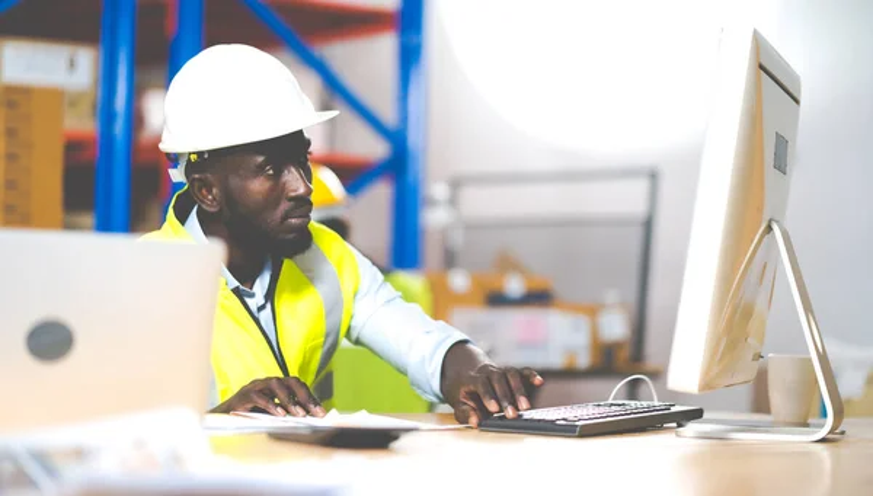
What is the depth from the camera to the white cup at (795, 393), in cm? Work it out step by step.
Edges: (792, 354), (792, 423)
True span parallel to the image plane: about 9.2 cm
Apparent span = 423 - 354 = 69 px
Focal length: about 1790 px
Depth = focal length * true span / apparent span = 1790 * 9.2 / 69 = 238.7 cm
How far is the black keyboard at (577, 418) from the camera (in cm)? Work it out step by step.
Edges: (481, 429), (703, 410)
True span parallel to the image plane: about 28.2 cm
Apparent span = sqrt((703 - 481)^2 + (429 - 410)^2) = 223 px
Depth = focal length * true span / apparent span = 1790 * 28.2 / 223 = 226.4 cm
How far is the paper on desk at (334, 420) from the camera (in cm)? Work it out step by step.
Edges: (203, 427), (464, 425)
True span parallel to the image plane: about 31.2 cm
Apparent span = sqrt((464 - 203)^2 + (427 - 425)^2) = 261 px
Depth = focal length * true span / apparent span = 1790 * 31.2 / 261 = 214.0 cm
